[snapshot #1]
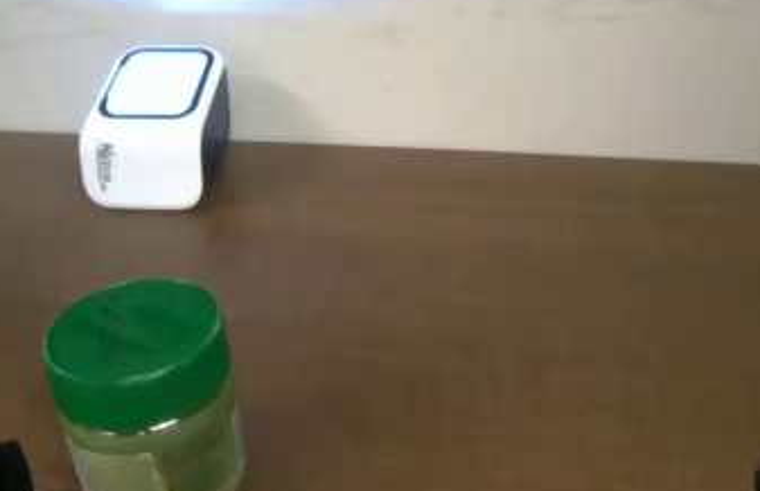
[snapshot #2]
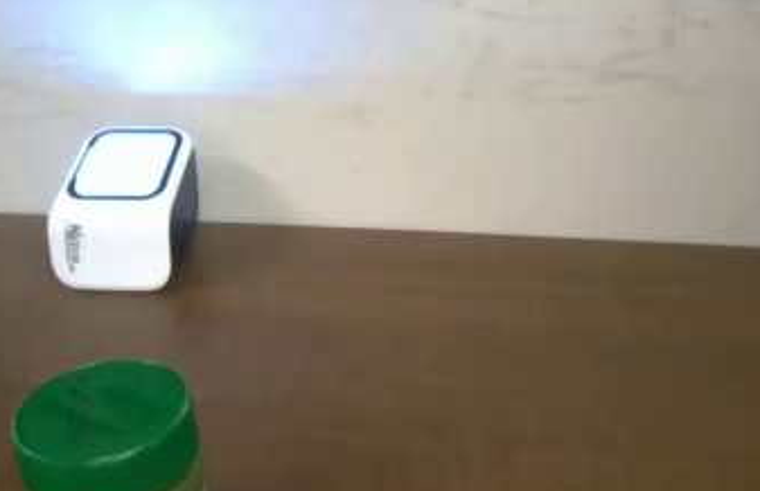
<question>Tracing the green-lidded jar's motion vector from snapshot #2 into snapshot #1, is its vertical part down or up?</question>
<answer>up</answer>
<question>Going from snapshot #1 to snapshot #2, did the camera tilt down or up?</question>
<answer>up</answer>
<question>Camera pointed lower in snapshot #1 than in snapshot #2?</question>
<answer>yes</answer>
